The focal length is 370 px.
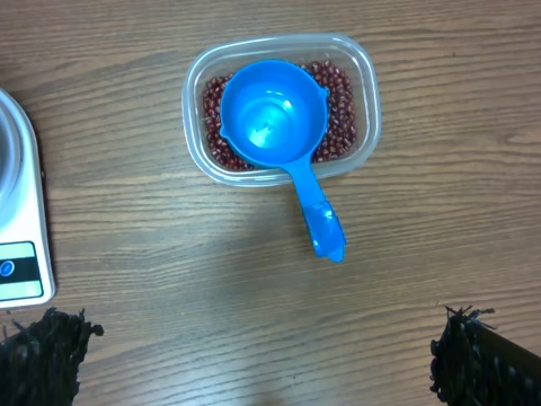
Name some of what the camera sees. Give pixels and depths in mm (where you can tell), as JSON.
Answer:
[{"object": "clear tub", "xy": [365, 102]}, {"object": "small blue scoop", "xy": [274, 113], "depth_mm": 341}]

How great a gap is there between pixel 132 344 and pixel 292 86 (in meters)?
0.293

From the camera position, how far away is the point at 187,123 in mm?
293

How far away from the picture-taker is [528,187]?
0.394 metres

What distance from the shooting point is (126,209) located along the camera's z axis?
359 mm

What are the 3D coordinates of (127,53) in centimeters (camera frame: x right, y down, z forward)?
(-14.1, -14.7, 35.5)

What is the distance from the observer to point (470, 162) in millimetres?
388

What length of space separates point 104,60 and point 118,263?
20.0 cm

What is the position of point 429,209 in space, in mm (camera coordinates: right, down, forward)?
(167, 7, 385)

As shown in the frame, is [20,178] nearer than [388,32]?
Yes

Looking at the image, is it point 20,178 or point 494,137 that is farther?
point 494,137

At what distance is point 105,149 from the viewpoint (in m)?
0.356

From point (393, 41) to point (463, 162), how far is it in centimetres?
14.7

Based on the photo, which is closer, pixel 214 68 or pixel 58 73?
pixel 214 68

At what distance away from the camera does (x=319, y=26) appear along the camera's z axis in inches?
14.58

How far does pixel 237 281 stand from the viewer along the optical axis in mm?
370

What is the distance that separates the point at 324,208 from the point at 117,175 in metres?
0.209

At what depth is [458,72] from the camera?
0.384m
